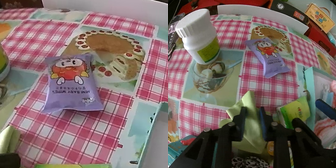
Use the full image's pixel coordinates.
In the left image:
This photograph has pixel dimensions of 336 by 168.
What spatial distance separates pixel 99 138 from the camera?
0.17m

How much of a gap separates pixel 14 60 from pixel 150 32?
0.22 m

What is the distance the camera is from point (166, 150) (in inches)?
5.98

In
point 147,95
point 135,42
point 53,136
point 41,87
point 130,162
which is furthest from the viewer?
point 135,42

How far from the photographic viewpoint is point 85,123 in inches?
7.20

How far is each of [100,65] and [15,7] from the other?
21.85 inches

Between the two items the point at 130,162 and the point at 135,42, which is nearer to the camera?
the point at 130,162

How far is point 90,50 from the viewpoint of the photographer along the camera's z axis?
260 mm

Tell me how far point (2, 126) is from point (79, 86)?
0.327 ft

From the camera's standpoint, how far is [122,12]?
355mm

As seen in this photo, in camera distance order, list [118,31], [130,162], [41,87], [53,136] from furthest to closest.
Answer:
[118,31] → [41,87] → [53,136] → [130,162]

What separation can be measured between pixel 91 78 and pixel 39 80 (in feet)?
0.23

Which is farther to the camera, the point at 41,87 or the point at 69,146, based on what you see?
the point at 41,87

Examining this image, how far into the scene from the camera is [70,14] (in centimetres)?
33.6

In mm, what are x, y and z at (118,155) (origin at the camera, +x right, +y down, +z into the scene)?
(33, 66, 156)

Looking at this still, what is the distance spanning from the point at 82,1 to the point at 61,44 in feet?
0.54

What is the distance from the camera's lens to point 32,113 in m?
0.20

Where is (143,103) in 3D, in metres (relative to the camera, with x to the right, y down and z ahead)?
(0.066, 0.020, 0.192)

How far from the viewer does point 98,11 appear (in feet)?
1.24

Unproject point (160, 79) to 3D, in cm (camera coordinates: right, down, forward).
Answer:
(9.6, -0.9, 21.5)

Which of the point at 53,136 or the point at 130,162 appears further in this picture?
the point at 53,136

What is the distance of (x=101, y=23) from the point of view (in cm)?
30.6

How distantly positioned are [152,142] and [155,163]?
21 mm
